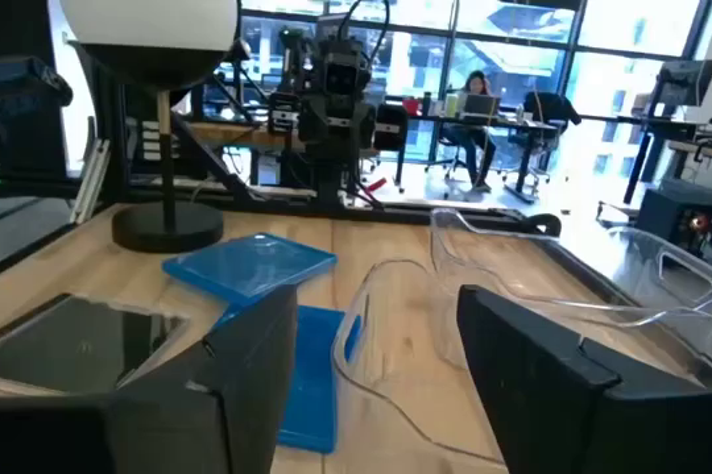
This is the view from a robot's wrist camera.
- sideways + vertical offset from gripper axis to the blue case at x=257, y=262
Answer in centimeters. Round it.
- The gripper should go 12 centimeters left and 15 centimeters down.
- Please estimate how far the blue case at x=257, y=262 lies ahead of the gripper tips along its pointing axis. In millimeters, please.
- Something like 376 millimeters.
